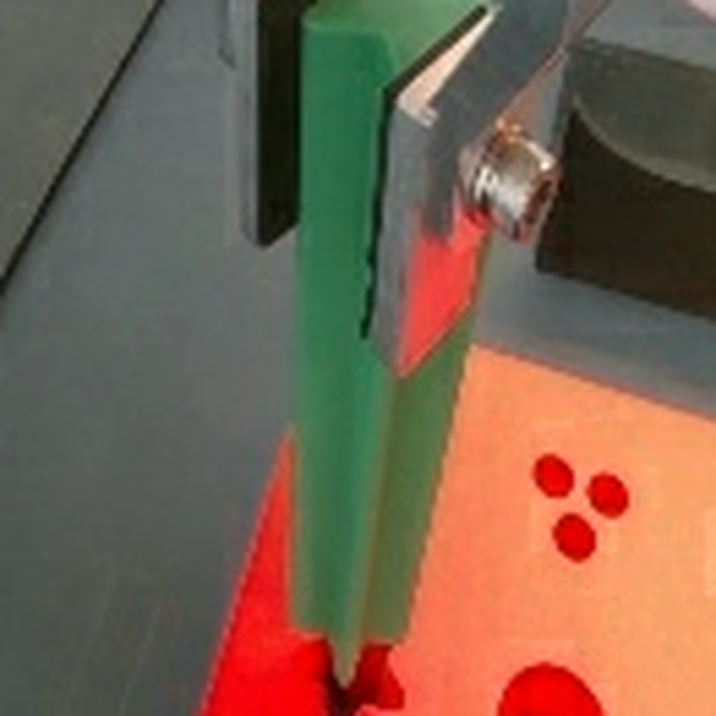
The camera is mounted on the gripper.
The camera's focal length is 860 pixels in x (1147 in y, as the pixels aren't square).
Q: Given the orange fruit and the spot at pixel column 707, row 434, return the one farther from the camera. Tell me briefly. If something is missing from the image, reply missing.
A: missing
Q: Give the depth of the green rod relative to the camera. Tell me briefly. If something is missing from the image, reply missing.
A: The depth is 16.9 cm.
